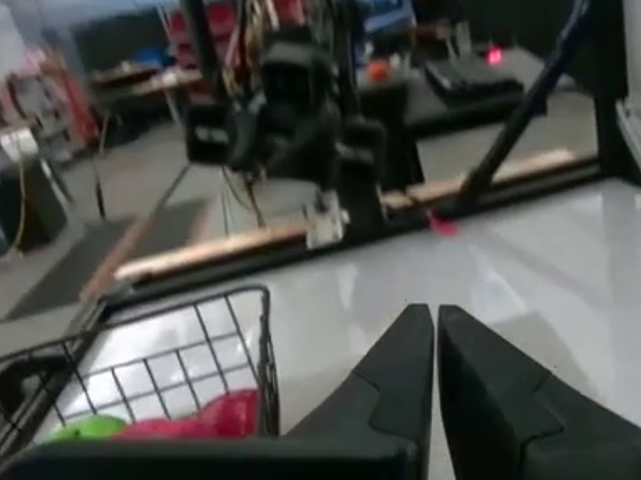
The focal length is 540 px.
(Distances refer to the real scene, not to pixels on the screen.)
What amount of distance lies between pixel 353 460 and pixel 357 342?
506mm

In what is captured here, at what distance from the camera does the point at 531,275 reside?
1.808 ft

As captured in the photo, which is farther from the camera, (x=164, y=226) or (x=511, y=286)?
(x=164, y=226)

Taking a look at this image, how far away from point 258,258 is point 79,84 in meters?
4.22

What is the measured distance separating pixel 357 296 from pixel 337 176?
15.8cm

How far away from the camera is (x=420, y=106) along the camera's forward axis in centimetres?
116.3

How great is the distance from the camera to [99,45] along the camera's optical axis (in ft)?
14.22

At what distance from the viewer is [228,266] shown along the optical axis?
0.77m

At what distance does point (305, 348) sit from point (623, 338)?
0.29m

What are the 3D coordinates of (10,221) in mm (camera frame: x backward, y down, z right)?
(-4104, -132, -2175)

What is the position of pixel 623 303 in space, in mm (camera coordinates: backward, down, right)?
(-464, 58, 275)

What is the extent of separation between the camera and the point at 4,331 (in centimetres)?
294.6

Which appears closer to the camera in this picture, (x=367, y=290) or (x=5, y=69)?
(x=367, y=290)

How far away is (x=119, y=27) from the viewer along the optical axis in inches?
169.52

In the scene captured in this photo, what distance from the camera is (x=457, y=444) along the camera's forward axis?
0.08m

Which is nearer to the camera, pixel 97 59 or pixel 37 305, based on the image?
pixel 37 305

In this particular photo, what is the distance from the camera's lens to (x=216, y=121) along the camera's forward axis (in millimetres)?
512
